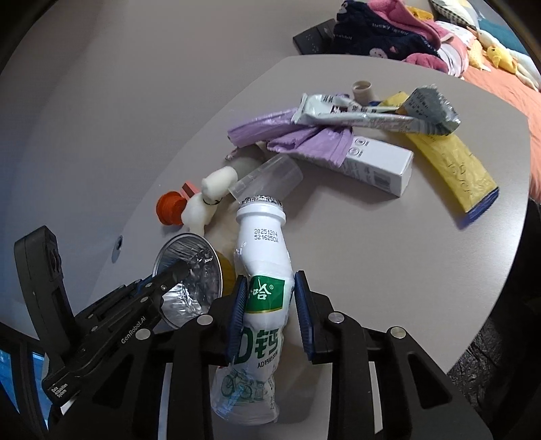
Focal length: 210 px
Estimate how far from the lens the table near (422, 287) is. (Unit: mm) 104 millimeters
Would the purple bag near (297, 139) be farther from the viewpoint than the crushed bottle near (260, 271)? Yes
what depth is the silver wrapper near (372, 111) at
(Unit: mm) 136 millimeters
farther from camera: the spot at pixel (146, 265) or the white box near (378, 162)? The spot at pixel (146, 265)
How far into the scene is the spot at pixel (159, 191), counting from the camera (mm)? 349 millimeters
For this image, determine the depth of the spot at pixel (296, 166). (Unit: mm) 168 millimeters
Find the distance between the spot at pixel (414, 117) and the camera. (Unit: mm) 117 millimeters
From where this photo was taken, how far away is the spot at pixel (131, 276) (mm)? 287 millimeters
